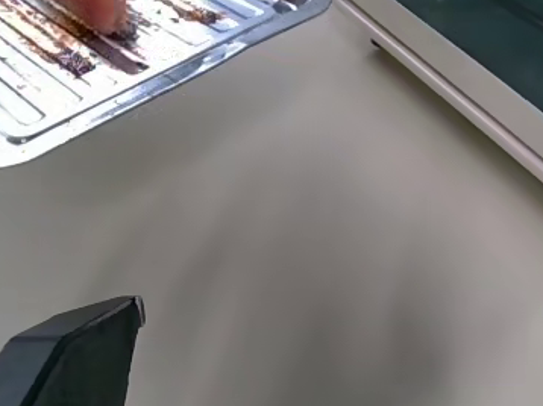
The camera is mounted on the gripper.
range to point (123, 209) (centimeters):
25
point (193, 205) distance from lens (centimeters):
26
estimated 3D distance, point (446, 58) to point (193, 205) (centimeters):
14
